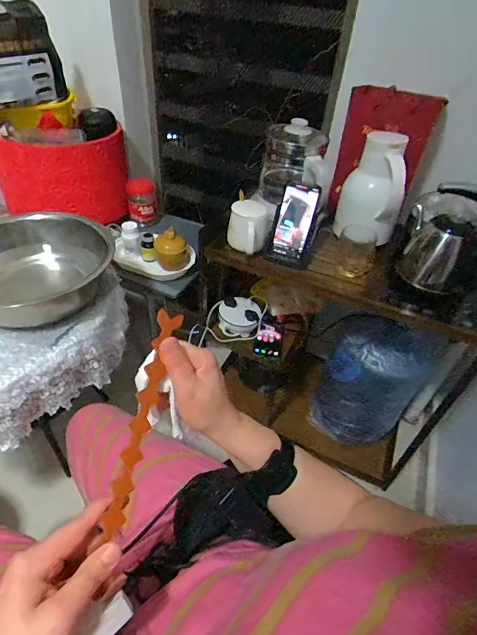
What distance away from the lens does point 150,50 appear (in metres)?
1.30

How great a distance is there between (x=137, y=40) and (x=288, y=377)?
4.172 feet

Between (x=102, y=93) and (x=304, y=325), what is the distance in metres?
1.07

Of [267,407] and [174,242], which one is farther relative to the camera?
[267,407]

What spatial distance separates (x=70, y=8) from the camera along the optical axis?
116.1cm

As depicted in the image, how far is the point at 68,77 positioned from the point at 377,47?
1.02 m

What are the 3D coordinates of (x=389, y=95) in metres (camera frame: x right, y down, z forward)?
(0.358, -0.528, 0.886)

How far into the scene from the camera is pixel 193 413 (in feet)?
1.17

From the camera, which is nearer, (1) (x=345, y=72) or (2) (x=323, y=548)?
(2) (x=323, y=548)

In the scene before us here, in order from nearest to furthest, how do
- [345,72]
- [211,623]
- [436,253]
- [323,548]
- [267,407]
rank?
[323,548] < [211,623] < [436,253] < [345,72] < [267,407]

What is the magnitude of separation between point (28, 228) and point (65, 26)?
2.763 ft

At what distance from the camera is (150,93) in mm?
1417

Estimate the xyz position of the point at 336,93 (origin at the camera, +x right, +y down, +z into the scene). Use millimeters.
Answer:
(288, -662, 1098)

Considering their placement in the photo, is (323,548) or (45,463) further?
(45,463)

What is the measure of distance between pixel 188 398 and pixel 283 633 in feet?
0.61

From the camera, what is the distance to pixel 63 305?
31.37 inches

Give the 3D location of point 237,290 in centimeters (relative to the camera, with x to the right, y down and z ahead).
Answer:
(-0.3, -8.2, 114.5)

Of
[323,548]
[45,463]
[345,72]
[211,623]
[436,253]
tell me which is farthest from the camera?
[45,463]

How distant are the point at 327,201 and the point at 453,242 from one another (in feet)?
1.28

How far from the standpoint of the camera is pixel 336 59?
105.1 centimetres

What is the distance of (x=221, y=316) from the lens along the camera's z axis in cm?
110.9

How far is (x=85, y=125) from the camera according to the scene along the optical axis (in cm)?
126.4

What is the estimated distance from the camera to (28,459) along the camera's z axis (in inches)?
44.19
